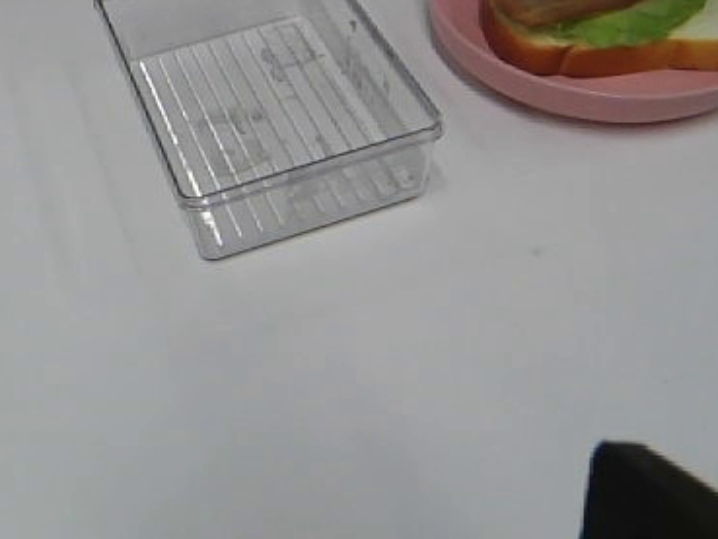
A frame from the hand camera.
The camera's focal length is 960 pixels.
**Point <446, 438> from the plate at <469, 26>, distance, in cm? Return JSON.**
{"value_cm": 27.5}

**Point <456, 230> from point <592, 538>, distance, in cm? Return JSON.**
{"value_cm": 36.6}

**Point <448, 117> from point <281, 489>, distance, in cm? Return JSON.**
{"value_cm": 24.1}

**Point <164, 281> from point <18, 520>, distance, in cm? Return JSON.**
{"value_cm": 13.3}

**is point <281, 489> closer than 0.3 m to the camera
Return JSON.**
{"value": false}

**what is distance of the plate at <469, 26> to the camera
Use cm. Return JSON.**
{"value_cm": 57.8}

